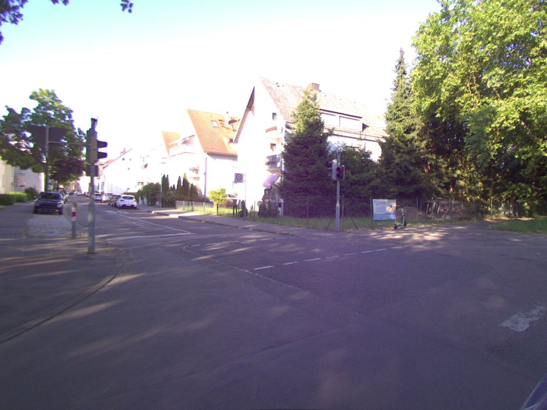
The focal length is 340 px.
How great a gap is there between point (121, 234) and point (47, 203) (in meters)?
15.5

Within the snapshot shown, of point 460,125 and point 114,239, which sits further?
point 460,125

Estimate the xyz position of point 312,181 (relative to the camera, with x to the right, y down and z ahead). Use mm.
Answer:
(2757, -1624, 23874)

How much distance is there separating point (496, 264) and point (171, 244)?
28.8ft

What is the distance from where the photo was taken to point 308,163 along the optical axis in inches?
945

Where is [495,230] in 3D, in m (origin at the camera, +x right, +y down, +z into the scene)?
(10.61, 1.15, 15.73)

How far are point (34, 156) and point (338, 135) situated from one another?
87.6 ft

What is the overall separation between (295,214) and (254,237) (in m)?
11.5

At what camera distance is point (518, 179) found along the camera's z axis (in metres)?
39.2

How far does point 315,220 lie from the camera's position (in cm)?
2077

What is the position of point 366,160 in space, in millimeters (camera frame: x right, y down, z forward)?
(7554, -3452, 27064)

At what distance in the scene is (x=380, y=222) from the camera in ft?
63.5

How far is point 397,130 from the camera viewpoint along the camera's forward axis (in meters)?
28.2

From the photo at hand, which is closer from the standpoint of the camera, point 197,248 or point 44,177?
point 197,248

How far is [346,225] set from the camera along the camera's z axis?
17879mm

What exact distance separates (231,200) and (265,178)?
7.71 meters

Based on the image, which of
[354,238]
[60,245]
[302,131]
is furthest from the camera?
[302,131]

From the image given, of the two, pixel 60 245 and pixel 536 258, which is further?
pixel 60 245

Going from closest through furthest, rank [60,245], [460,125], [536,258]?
[536,258] < [60,245] < [460,125]

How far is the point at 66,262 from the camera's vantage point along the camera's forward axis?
7698 millimetres

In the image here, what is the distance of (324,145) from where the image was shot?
942 inches

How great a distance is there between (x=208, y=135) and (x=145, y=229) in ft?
105

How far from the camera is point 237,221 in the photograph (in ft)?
64.5
